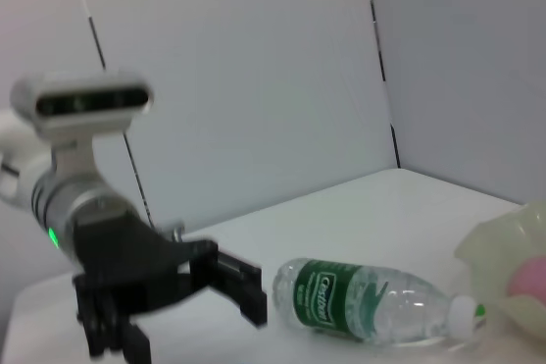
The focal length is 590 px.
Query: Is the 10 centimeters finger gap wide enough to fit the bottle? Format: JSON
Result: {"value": true}
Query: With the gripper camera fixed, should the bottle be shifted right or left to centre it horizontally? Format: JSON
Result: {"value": "left"}
